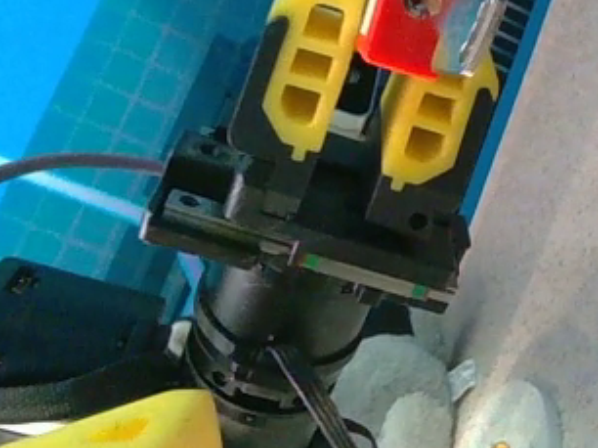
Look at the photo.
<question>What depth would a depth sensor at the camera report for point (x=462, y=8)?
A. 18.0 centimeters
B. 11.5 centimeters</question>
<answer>A</answer>
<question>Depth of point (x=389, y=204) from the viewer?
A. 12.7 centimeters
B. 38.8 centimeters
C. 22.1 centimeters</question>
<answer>C</answer>
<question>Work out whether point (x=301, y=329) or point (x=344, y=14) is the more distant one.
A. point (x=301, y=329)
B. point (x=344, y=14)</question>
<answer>A</answer>
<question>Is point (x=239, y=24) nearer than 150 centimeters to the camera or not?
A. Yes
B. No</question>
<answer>A</answer>
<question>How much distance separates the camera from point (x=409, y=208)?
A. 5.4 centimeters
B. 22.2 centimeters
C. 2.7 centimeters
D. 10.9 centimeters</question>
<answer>B</answer>
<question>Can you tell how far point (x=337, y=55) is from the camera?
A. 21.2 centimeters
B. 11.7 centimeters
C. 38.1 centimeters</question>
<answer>A</answer>
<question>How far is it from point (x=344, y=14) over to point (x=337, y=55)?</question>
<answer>1.2 centimeters</answer>
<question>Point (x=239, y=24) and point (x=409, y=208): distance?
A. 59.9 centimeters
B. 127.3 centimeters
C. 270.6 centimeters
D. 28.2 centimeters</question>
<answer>A</answer>
